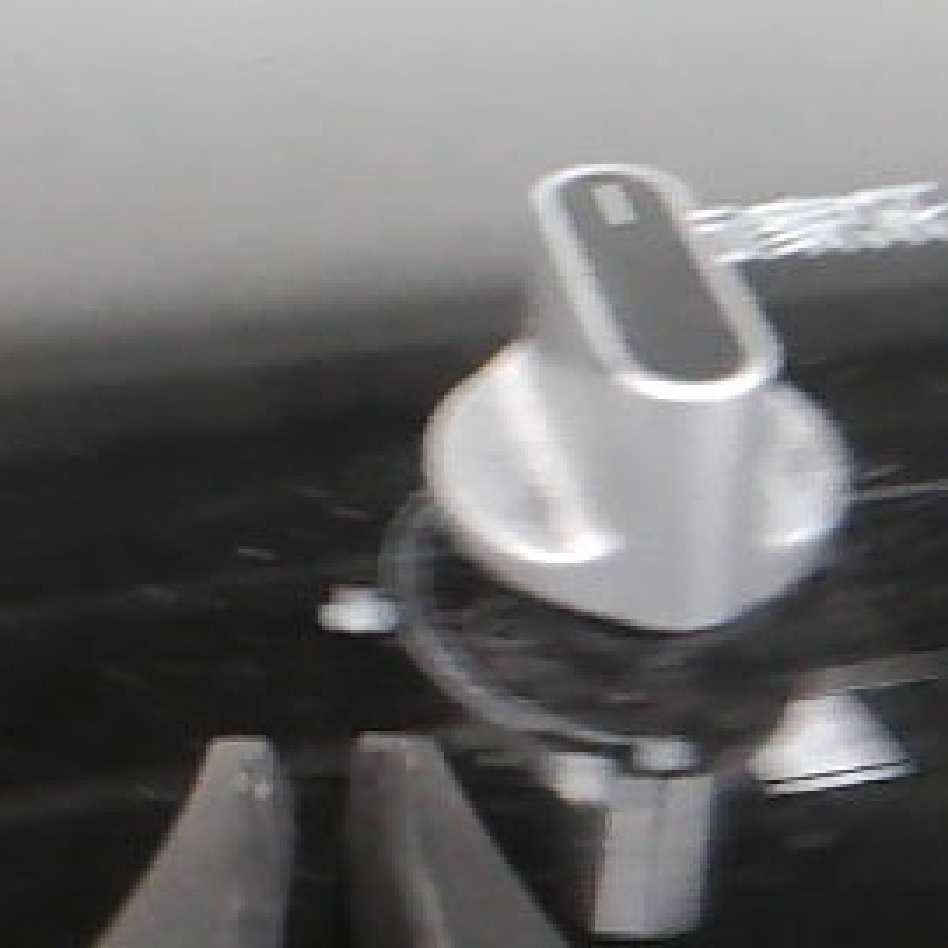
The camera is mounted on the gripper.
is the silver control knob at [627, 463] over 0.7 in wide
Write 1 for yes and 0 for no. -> 1
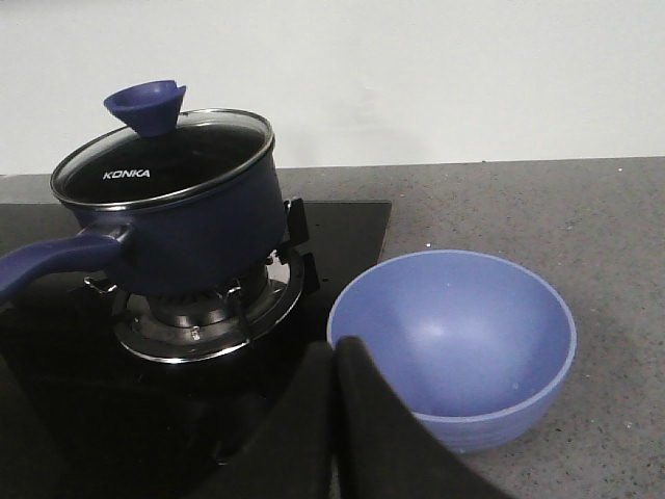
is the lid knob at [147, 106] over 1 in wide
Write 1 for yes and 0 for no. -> 1
